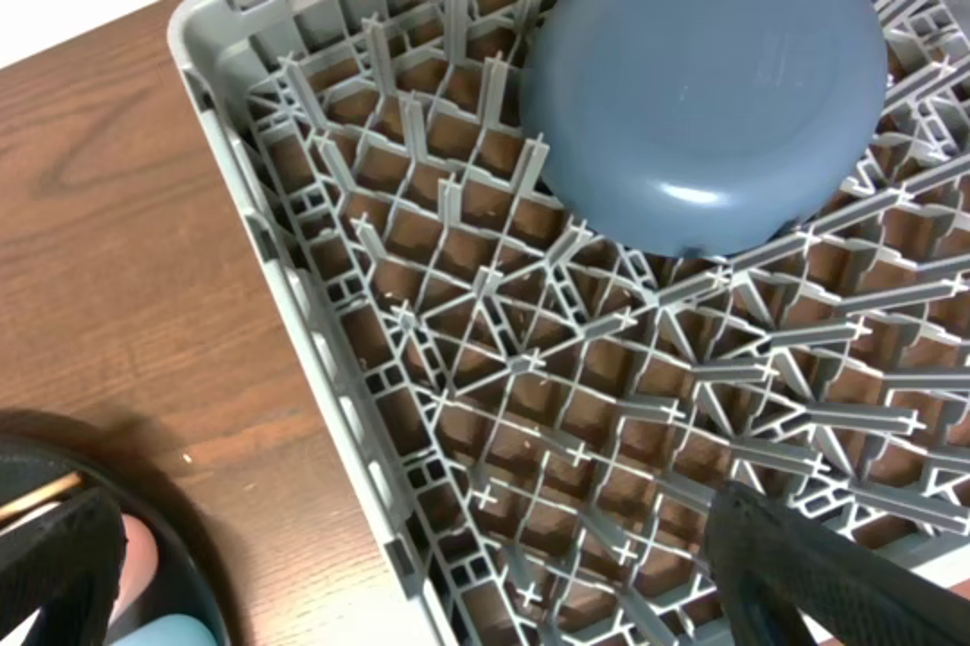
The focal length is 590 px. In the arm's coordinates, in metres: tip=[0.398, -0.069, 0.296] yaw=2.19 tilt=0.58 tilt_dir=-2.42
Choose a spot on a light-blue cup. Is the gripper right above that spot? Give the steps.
Light-blue cup: at (699, 101)
Going straight down, the gripper lands at: (440, 437)
Error right in the picture ≈ 0.135 m
Error up in the picture ≈ 0.178 m
Picture right, in the arm's axes = (cos(yaw), sin(yaw)) = (cos(2.19), sin(2.19)) = (-0.580, 0.814)
Picture up, in the arm's axes = (-sin(yaw), cos(yaw)) = (-0.814, -0.580)
Move = error right × picture right + error up × picture up = 0.135 × (-0.580, 0.814) + 0.178 × (-0.814, -0.580) = (-0.223, 0.007) m
Goal = tip + move = (0.398, -0.069) + (-0.223, 0.007) = (0.175, -0.062) m
Length of the move = √((-0.223)² + 0.007²) = 0.223 m
Lined up (within 0.02 m)? 0.223 ≥ 0.02, so no
